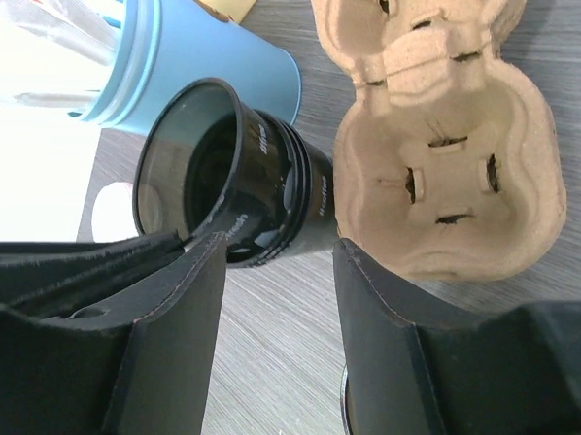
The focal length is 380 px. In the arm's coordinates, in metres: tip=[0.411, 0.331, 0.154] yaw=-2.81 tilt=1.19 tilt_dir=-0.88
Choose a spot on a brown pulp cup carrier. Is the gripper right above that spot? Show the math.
Brown pulp cup carrier: at (451, 192)
Where the gripper would land: (414, 257)
Offset right in the picture ≈ 0.032 m
Offset up in the picture ≈ 0.035 m
Picture right, in the arm's axes = (cos(yaw), sin(yaw)) = (cos(-2.81), sin(-2.81)) = (-0.946, -0.326)
Picture up, in the arm's axes = (-sin(yaw), cos(yaw)) = (0.326, -0.946)
Move = offset right * picture right + offset up * picture up = 0.032 * (-0.946, -0.326) + 0.035 * (0.326, -0.946) = (-0.019, -0.044) m
Goal = tip + move = (0.411, 0.331) + (-0.019, -0.044) = (0.392, 0.287) m
Distance to move = sqrt((-0.019)^2 + (-0.044)^2) = 0.048 m
Lined up (within 0.02 m)? 0.048 >= 0.02, so no
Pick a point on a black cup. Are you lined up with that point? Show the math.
Black cup: at (209, 170)
Where the gripper would land: (414, 257)
Offset right in the picture ≈ -0.083 m
Offset up in the picture ≈ 0.051 m
Picture right, in the arm's axes = (cos(yaw), sin(yaw)) = (cos(-2.81), sin(-2.81)) = (-0.946, -0.326)
Picture up, in the arm's axes = (-sin(yaw), cos(yaw)) = (0.326, -0.946)
Move = offset right * picture right + offset up * picture up = -0.083 * (-0.946, -0.326) + 0.051 * (0.326, -0.946) = (0.095, -0.021) m
Goal = tip + move = (0.411, 0.331) + (0.095, -0.021) = (0.506, 0.310) m
Distance to move = sqrt(0.095^2 + (-0.021)^2) = 0.097 m
Lined up (within 0.02 m)? 0.097 >= 0.02, so no
